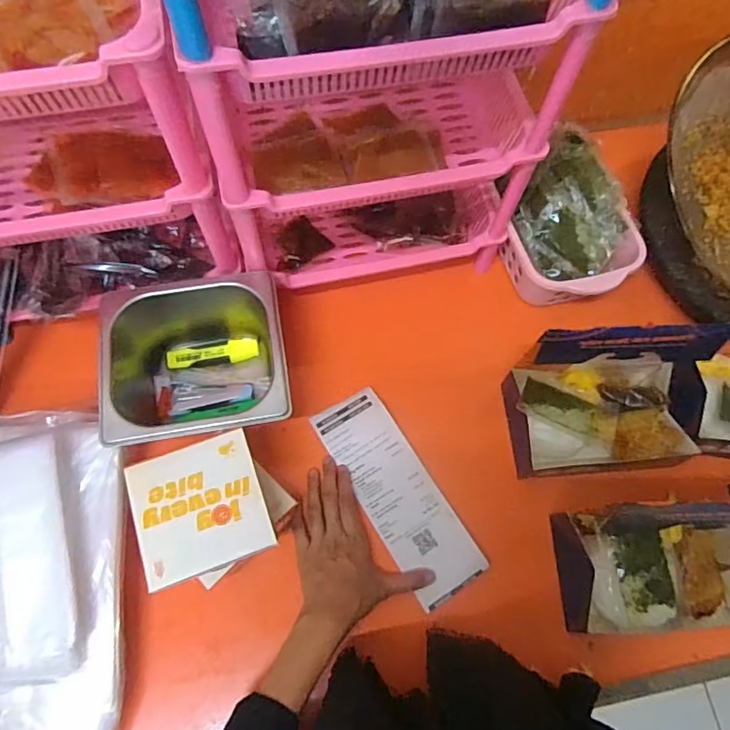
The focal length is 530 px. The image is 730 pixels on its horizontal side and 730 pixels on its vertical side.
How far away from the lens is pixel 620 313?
2.169 feet

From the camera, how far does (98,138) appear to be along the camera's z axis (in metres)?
0.490

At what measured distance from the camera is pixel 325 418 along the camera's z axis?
0.594 m

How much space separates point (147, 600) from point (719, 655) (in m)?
0.544

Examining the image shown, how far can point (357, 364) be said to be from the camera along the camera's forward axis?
652 millimetres

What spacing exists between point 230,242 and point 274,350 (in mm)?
134

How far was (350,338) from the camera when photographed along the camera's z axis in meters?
0.649

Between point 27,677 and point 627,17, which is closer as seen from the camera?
point 27,677

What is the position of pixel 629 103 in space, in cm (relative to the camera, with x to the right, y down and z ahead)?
(41.7, -41.2, 83.8)

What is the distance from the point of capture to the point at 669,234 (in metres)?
0.608

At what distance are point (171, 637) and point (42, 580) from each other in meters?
0.128

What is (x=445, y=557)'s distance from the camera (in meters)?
0.538

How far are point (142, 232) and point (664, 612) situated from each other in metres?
0.647

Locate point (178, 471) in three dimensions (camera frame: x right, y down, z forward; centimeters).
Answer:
(-16.5, 9.4, 46.9)

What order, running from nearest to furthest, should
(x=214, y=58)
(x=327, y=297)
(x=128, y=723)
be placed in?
(x=214, y=58)
(x=128, y=723)
(x=327, y=297)

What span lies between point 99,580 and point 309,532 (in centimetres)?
19.1

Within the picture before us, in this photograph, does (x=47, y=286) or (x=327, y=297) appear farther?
(x=327, y=297)

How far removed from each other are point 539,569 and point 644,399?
0.690 ft

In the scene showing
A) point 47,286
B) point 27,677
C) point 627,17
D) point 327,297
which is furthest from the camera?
point 627,17

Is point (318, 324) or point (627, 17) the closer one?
point (318, 324)

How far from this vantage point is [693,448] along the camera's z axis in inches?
21.28

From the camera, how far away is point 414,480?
1.863 feet

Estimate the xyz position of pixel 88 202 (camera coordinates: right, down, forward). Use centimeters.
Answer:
(-25.3, -14.8, 48.6)
